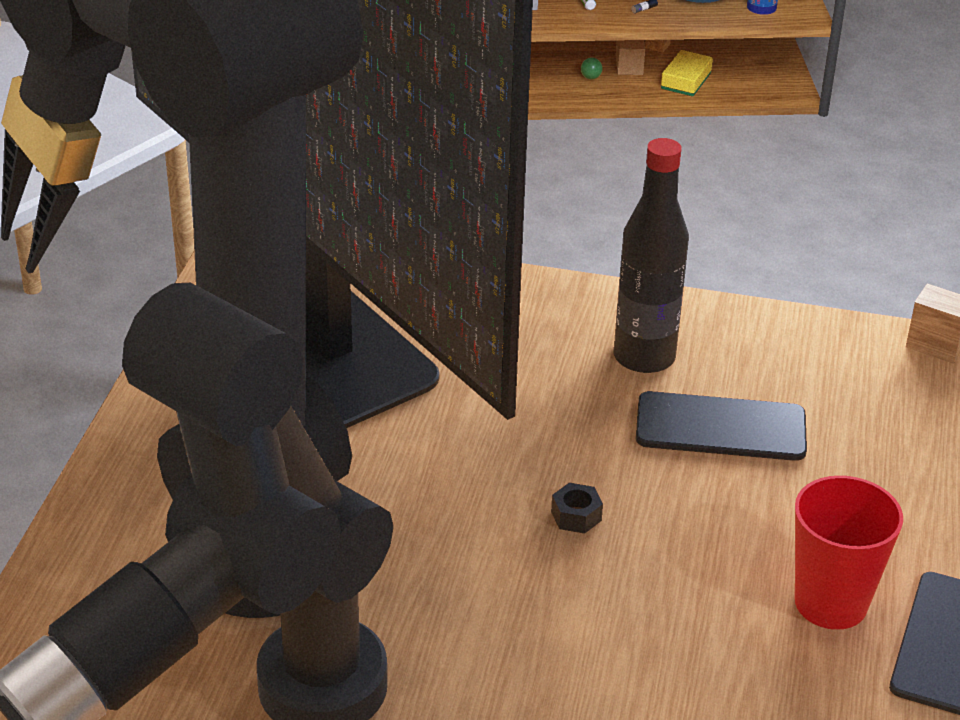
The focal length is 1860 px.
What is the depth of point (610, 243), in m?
3.04
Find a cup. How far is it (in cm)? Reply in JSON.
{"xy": [835, 568], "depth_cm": 144.8}
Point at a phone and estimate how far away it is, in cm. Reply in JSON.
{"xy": [721, 425], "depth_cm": 168.6}
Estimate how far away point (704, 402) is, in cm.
171.1
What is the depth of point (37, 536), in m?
1.57
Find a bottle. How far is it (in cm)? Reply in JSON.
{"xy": [653, 267], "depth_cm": 168.1}
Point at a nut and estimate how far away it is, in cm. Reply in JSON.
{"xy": [577, 499], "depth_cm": 160.3}
